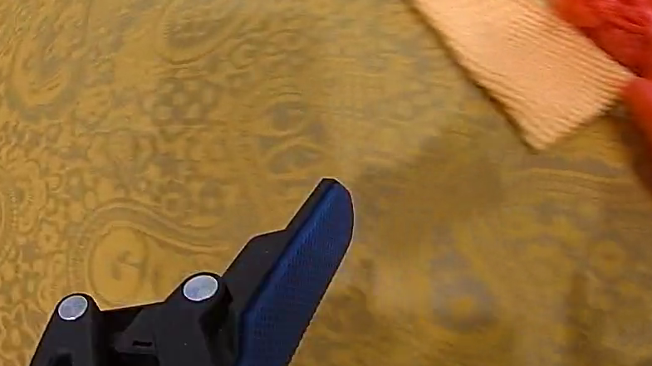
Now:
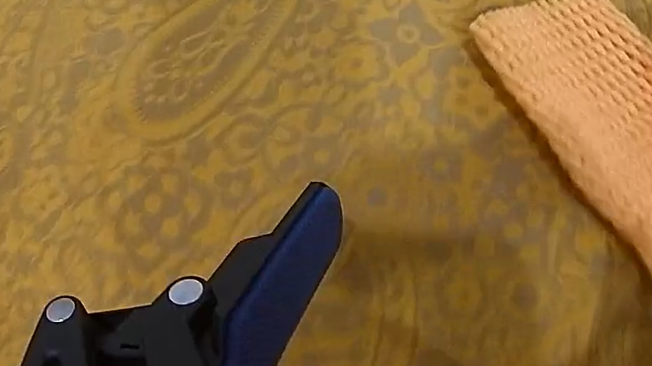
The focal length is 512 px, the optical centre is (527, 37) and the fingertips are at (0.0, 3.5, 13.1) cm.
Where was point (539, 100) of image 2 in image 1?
[439, 14]
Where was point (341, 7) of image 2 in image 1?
out of view
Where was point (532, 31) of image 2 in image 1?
out of view
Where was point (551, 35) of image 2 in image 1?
out of view
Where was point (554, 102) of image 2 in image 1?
[450, 16]
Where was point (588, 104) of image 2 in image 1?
[476, 18]
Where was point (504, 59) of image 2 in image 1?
out of view
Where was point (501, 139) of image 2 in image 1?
[419, 46]
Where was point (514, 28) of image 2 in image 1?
out of view
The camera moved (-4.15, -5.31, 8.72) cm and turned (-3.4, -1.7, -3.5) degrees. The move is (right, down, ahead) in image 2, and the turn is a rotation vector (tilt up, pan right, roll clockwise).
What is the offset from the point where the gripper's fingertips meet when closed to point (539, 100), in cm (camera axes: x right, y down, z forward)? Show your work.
Same point in image 1: (439, 14)
Lens distortion: small
Corrected for the turn = (439, 14) rotated by (3.4, 1.7, 3.5) degrees = (457, -21)
Shift in y = -21 - 100 = -121 px
Pixels from centre = -21 - 37 = -58 px
Depth = (focal length * move down - pixels from centre * move ahead) / shift = (512 * (-5.31) - (-58) * 8.72) / (-121) = (-2718.72 - (-505.76)) / (-121) = -2212.96 / (-121) = 18.3 cm
Right of the camera = (x - centre x) * depth / focal length = (539 - 527) * 18.3 / 512 = 0.4 cm
Down from the camera = (y - centre y) * depth / focal length = (100 - 37) * 18.3 / 512 = 2.3 cm
Offset = (right, down, depth) - fingertips = (0.4, 2.3, 18.3) - (0.0, 3.5, 13.1) = (0.4, -1.2, 5.2) cm
Between the fingers? no
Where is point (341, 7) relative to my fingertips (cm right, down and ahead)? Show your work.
Same point in image 1: out of view, so can't triangulate
Estimated depth: about 20.7 cm
Right of the camera: about -7.9 cm
Down from the camera: about -1.3 cm
Offset = (right, down, depth) - fingertips = (-7.9, -1.3, 20.7) - (0.0, 3.5, 13.1) = (-7.9, -4.8, 7.6) cm
Between the fingers? no
